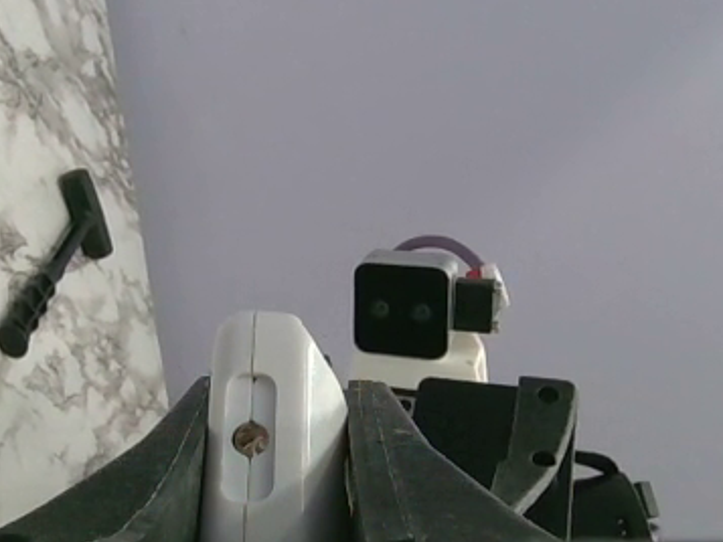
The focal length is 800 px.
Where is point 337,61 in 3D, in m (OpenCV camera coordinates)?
(-0.027, -0.226, 0.866)

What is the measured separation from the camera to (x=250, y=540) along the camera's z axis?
10.3cm

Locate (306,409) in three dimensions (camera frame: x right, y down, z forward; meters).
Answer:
(-0.008, 0.020, 0.112)

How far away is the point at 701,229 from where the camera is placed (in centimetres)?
84.6

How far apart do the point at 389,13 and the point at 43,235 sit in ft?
1.560

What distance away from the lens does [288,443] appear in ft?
0.359

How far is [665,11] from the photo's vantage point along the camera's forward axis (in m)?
0.860

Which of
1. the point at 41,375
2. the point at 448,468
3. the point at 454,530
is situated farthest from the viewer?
the point at 41,375

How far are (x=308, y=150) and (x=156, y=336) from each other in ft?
0.839

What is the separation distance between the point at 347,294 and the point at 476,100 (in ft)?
0.820

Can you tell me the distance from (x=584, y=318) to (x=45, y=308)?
0.555 metres

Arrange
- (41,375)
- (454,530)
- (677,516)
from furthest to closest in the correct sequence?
1. (677,516)
2. (41,375)
3. (454,530)

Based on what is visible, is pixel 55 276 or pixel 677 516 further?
pixel 677 516

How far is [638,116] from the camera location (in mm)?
855

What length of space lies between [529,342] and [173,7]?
0.532 m

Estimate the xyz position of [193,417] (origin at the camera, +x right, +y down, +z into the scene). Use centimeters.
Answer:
(-2.5, 2.2, 11.8)

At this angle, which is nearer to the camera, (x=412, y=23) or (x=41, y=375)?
(x=41, y=375)

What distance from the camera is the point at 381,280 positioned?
336 millimetres

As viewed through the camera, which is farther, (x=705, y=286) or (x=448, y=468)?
(x=705, y=286)

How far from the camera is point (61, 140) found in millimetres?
634

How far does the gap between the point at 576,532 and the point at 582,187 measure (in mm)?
571

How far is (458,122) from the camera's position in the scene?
85.9 cm

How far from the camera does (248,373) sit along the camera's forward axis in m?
0.115
